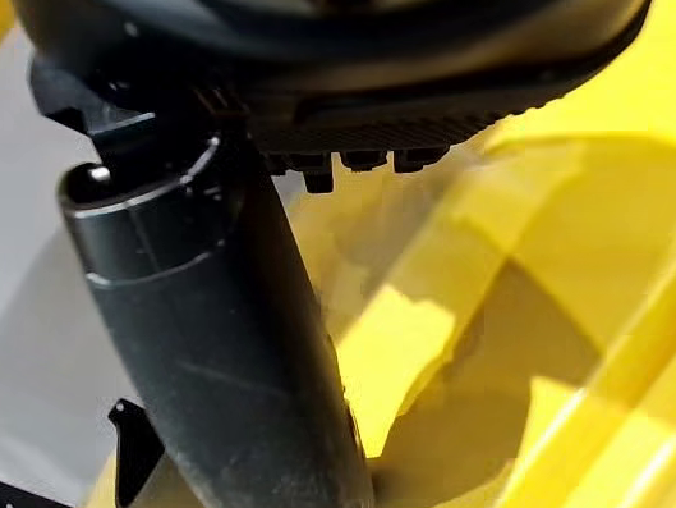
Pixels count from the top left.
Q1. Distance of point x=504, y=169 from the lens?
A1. 16.2 centimetres

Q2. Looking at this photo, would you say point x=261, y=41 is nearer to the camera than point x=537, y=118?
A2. yes

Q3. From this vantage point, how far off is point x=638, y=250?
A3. 10.2 centimetres

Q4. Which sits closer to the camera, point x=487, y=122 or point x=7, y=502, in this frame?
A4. point x=487, y=122

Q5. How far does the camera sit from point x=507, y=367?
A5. 11.5 centimetres

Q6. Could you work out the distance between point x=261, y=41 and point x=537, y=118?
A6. 15.0 centimetres

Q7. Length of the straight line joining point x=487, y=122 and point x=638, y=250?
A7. 6.5 centimetres

